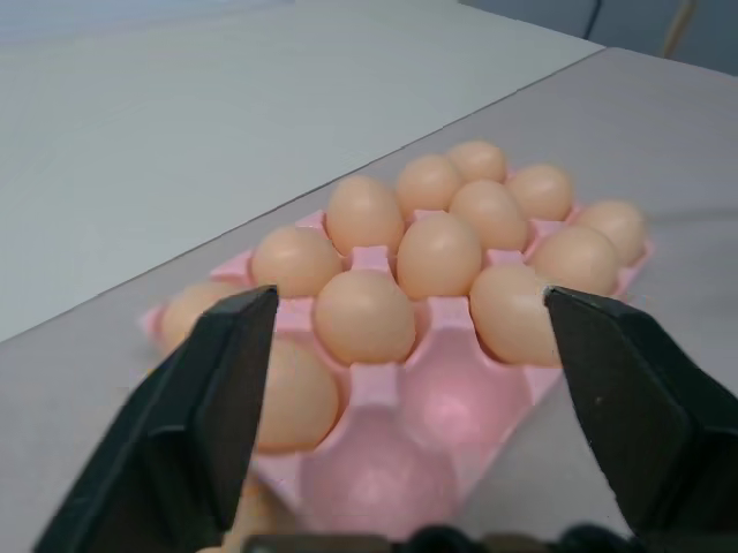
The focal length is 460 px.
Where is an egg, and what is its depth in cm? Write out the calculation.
Position in the image: (362, 313)
Edges: (314, 318), (413, 314)
Span in pixels = sqrt((413 - 314)^2 + (318 - 314)^2) = 99 px
True span ≈ 4.0 cm
Depth = focal length * true span / span in pixels = 460 * 4.0 / 99 = 18.6 cm
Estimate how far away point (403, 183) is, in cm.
24.8
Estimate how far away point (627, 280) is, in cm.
22.1
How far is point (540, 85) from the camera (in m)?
0.487
